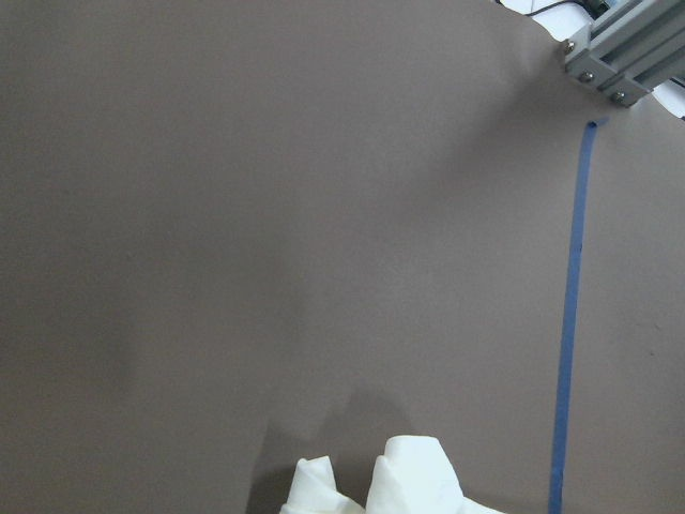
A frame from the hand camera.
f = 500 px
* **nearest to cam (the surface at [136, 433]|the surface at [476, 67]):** The surface at [136, 433].
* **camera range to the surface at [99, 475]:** 201 millimeters.
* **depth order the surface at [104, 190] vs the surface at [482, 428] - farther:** The surface at [482, 428].
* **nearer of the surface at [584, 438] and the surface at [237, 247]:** The surface at [237, 247].
